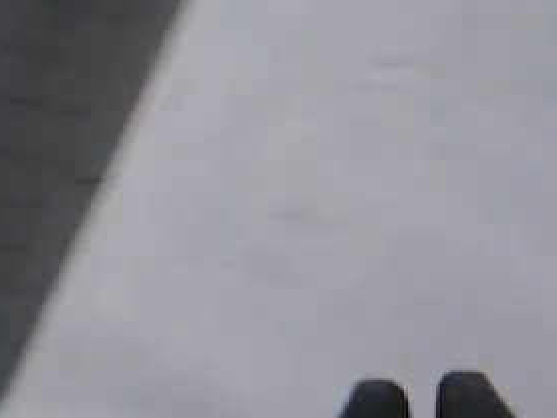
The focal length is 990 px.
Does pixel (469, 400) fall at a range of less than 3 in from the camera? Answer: no
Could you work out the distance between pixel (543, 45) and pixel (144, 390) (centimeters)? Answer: It's about 31.0 cm.
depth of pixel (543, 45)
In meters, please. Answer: It's roughly 0.494 m from the lens.
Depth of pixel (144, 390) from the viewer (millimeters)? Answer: I'd say 610 mm.
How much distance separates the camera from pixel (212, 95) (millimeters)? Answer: 589 mm, roughly.
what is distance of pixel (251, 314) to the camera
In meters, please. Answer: Roughly 0.575 m.
